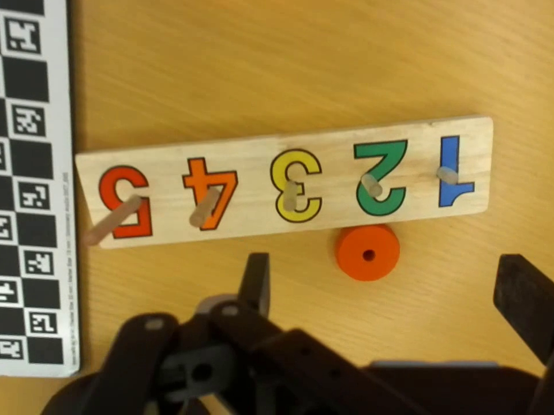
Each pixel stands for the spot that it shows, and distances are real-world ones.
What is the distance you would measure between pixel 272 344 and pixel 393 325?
0.638ft

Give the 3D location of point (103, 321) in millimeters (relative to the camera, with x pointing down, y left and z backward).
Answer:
(70, 106, -268)

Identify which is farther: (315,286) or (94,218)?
(315,286)

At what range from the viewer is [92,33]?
0.212m

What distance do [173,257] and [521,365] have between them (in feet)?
0.787

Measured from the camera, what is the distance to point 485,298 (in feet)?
0.847

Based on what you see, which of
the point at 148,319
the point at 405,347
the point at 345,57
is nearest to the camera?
the point at 148,319

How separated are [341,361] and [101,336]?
0.742 ft

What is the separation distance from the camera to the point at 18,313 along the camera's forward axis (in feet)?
0.837

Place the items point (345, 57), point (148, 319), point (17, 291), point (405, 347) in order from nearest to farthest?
point (148, 319)
point (345, 57)
point (17, 291)
point (405, 347)

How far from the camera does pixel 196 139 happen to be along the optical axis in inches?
8.99

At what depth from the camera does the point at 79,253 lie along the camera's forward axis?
25.1cm

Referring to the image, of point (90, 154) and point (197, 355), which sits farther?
point (90, 154)

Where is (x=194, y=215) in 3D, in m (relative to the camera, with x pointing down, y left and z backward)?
(0.003, 0.036, -0.187)

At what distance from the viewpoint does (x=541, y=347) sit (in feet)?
0.410

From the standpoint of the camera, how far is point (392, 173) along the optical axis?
21.9cm

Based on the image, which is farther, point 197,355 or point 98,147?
point 98,147

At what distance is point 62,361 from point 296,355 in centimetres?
23.3

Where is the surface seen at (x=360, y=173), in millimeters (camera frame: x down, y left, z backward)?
(-18, -44, -220)

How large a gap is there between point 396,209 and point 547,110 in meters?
0.096

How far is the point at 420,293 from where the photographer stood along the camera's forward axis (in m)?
0.258

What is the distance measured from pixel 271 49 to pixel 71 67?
0.321 feet

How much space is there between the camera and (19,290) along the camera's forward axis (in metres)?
0.250
